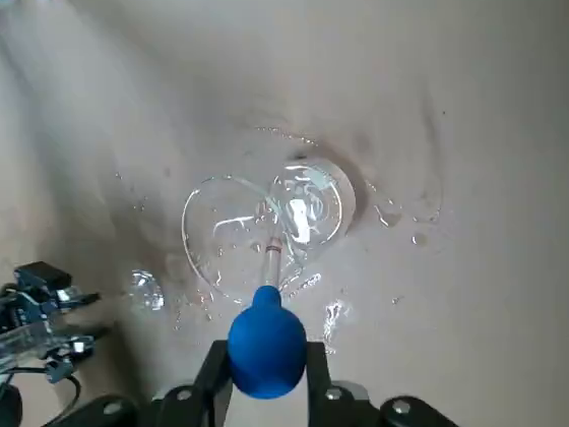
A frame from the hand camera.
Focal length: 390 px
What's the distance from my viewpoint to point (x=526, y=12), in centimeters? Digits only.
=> 25.0
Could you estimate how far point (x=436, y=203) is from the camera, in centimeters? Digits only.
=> 30.8
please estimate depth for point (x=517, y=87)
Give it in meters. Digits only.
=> 0.262
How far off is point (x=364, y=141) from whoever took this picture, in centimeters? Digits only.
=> 32.6
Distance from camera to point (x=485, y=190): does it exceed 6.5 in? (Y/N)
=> Y
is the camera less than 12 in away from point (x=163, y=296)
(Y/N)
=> N
